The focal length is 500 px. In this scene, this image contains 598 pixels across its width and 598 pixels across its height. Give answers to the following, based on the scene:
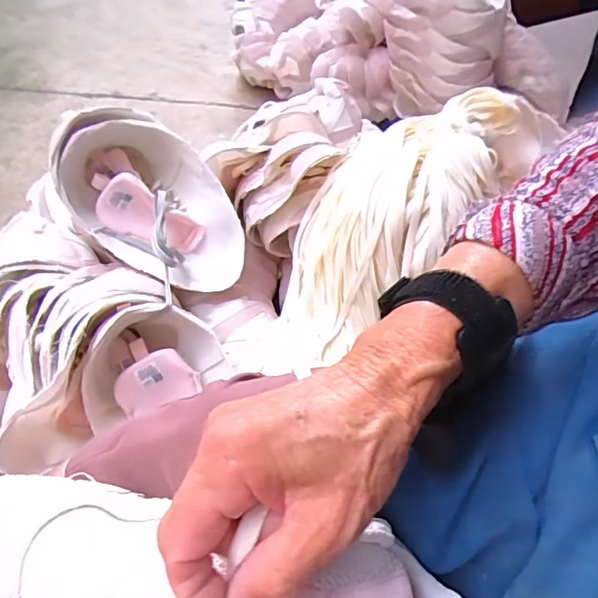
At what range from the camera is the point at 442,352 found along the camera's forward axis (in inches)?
8.09

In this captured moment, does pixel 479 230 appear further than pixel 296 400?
Yes

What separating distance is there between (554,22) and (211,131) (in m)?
0.89

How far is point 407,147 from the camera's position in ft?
1.74

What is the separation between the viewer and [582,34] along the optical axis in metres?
1.20

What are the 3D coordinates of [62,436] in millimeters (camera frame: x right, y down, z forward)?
(-241, 140, 509)

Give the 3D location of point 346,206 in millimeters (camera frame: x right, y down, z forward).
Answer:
(49, -98, 525)

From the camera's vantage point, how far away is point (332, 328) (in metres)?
0.57

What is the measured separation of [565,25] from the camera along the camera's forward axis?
1.23m

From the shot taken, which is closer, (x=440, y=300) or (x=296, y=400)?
(x=296, y=400)

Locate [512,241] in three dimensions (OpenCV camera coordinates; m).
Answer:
(0.097, -0.026, 0.228)

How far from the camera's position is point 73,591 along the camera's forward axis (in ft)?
0.62

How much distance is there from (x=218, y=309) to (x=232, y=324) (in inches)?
1.04

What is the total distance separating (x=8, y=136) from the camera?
1.15 meters

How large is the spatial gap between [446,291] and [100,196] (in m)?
0.51

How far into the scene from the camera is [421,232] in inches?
19.64

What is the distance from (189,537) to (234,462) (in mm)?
30

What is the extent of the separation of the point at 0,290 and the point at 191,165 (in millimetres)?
282

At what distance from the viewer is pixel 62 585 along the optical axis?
189mm

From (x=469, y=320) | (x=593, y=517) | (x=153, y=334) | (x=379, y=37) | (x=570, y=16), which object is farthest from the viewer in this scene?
(x=570, y=16)

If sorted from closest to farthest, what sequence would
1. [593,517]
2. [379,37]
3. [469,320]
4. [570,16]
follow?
1. [469,320]
2. [593,517]
3. [379,37]
4. [570,16]

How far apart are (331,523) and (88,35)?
1756mm

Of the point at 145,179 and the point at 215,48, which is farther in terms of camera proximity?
the point at 215,48
